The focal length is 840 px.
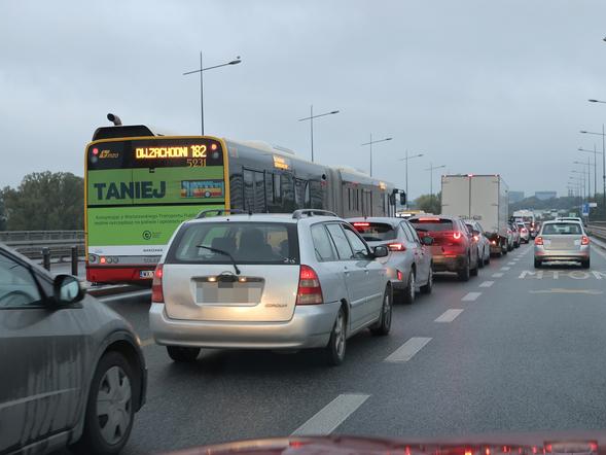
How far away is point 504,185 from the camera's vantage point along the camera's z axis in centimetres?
3698

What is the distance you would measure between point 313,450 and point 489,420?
3.18 metres

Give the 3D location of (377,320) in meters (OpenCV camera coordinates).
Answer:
(0.83, 1.05, 9.45)

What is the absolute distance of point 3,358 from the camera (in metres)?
3.72

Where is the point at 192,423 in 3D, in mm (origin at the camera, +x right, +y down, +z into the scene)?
(-724, 1290, 5544)

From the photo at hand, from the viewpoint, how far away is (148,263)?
547 inches

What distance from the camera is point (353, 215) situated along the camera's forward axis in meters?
25.4

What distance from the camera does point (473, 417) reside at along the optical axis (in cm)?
558

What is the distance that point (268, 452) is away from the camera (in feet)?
8.73

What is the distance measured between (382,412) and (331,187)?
16756 millimetres

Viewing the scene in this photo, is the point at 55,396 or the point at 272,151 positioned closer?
the point at 55,396

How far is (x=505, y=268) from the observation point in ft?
82.2

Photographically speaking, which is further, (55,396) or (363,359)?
(363,359)

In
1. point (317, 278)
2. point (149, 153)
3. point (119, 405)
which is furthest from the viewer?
point (149, 153)

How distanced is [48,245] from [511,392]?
105ft

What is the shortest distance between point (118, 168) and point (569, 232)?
1484 centimetres

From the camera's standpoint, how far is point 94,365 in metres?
4.48

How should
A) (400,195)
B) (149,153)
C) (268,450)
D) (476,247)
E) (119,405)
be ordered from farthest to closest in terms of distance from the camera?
(400,195) > (476,247) > (149,153) > (119,405) > (268,450)

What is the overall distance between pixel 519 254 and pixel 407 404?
104 ft

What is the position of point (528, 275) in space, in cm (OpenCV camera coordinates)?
(572, 121, 2125)

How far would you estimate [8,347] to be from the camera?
3.76 m

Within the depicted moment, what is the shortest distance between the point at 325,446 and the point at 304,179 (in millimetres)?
16765

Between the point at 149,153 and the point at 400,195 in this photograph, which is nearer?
the point at 149,153
